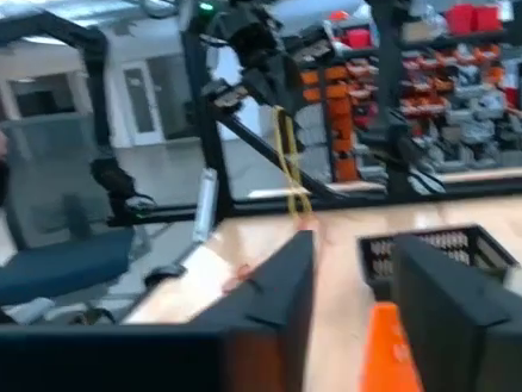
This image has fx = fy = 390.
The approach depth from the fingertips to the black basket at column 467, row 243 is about 0.326 meters.
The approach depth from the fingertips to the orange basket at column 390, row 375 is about 0.146 meters.
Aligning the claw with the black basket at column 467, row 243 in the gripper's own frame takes 0.181 meters right and 0.189 meters down.
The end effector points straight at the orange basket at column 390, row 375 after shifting 0.052 meters right and 0.210 meters down.
